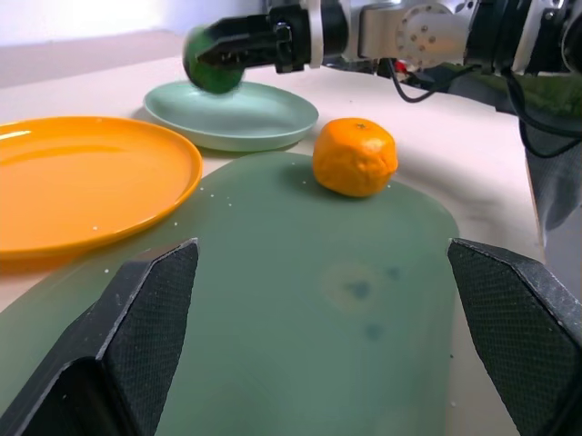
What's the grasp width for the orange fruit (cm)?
7.0 centimeters
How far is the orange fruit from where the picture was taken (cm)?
28.4 centimeters
